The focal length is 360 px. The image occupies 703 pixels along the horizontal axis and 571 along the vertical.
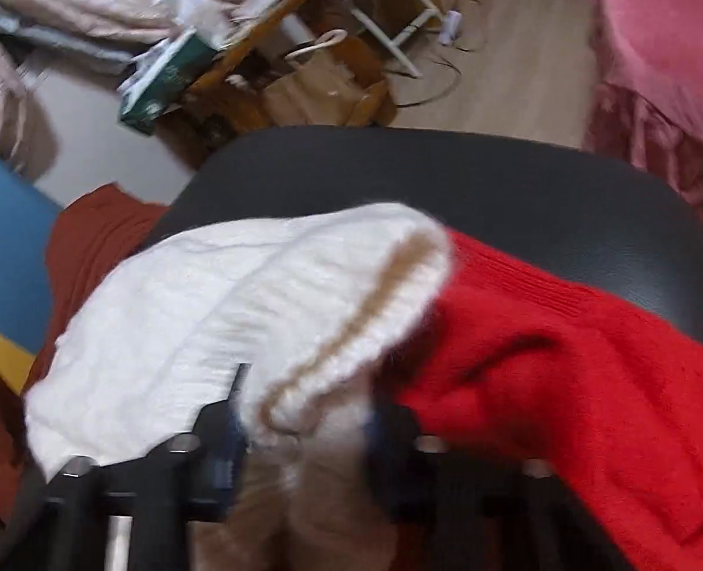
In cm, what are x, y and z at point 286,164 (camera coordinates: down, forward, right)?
(-11.6, 32.7, -6.1)

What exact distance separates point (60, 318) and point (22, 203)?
0.52 m

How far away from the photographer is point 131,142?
1019 millimetres

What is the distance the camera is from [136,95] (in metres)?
0.63

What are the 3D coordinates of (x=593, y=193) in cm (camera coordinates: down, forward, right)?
(-5.2, 17.4, 14.6)

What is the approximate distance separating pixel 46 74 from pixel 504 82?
161.2 cm

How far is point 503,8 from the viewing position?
4.426 ft

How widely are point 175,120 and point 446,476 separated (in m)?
1.36

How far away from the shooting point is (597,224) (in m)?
0.17

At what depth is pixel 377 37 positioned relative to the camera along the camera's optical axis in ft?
4.03

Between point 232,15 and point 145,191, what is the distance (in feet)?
2.31

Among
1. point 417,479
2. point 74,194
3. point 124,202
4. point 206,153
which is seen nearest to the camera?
point 417,479

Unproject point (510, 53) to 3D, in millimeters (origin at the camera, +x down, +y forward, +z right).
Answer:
(-943, 1168, 701)

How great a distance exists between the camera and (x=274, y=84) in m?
0.92

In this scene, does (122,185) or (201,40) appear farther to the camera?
(122,185)

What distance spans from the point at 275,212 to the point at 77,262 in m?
0.39

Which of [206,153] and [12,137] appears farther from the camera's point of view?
[206,153]

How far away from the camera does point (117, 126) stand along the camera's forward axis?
95.5 cm

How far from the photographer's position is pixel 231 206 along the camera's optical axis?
0.33 metres

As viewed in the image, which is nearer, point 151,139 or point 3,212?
point 3,212

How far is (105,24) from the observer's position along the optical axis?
0.66m

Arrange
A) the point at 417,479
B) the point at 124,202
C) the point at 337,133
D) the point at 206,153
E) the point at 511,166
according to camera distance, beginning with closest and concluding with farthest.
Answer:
the point at 417,479
the point at 511,166
the point at 337,133
the point at 124,202
the point at 206,153

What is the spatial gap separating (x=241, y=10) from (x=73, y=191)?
2.652 feet
